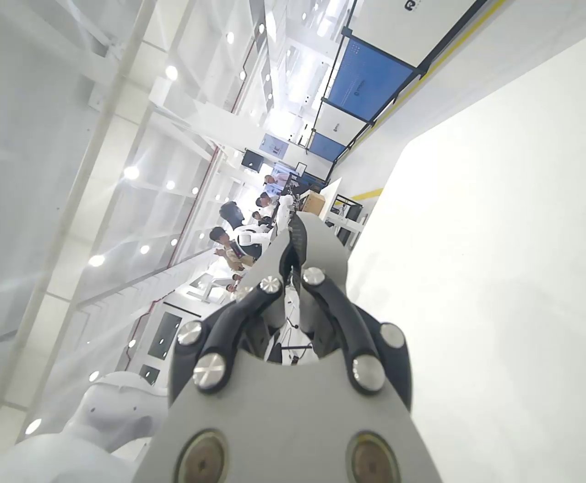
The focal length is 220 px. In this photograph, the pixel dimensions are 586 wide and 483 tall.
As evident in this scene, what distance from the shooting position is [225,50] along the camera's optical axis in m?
3.770

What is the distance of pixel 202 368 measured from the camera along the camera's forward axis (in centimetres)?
5.7

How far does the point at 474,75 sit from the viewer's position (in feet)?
4.871

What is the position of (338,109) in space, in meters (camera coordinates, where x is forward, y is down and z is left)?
(3.484, -2.058, -0.717)

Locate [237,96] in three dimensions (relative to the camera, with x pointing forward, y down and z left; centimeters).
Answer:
(459.8, -301.3, 130.8)

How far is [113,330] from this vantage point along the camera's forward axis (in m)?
3.630

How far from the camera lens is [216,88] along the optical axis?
13.166 ft

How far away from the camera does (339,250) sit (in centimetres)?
10.3

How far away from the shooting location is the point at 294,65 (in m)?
4.735

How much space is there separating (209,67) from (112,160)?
8.059 feet

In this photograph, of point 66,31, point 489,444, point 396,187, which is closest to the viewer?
point 489,444

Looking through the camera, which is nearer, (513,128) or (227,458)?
(227,458)

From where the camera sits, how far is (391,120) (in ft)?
8.921

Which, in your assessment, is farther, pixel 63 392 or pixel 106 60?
pixel 63 392

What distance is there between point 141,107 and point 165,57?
690mm

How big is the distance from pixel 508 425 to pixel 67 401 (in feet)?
18.165

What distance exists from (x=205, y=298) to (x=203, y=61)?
5.065m

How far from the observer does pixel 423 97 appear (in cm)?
212.8

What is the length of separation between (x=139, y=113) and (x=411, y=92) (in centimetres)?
334.3

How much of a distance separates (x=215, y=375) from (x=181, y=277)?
5.932 m

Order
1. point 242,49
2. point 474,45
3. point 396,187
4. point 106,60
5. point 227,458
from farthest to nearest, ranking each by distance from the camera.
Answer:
point 242,49 > point 106,60 > point 474,45 > point 396,187 > point 227,458

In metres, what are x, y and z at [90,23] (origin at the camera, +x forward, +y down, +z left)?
(2.131, -2.225, 2.215)

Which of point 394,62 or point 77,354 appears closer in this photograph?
point 394,62
